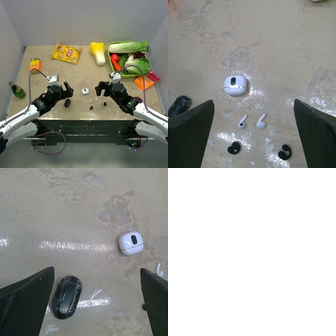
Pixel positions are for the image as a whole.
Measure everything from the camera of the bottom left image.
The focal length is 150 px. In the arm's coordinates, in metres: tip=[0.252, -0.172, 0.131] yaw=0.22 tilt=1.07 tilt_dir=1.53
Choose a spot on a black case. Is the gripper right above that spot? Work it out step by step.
Black case: pixel (66, 297)
Going straight down, the gripper lands at: (69, 271)
Error right in the picture ≈ -0.010 m
Error up in the picture ≈ -0.039 m
Picture right, in the arm's axes = (cos(yaw), sin(yaw)) = (cos(0.22), sin(0.22)) = (0.976, 0.218)
Picture up, in the arm's axes = (-sin(yaw), cos(yaw)) = (-0.218, 0.976)
Move = error right × picture right + error up × picture up = -0.010 × (0.976, 0.218) + (-0.039) × (-0.218, 0.976) = (-0.001, -0.040) m
Target = tip + move = (0.252, -0.172) + (-0.001, -0.040) = (0.251, -0.212) m
Length of the move = √((-0.001)² + (-0.040)²) = 0.040 m
Lined up (within 0.02 m)? 0.040 ≥ 0.02, so no
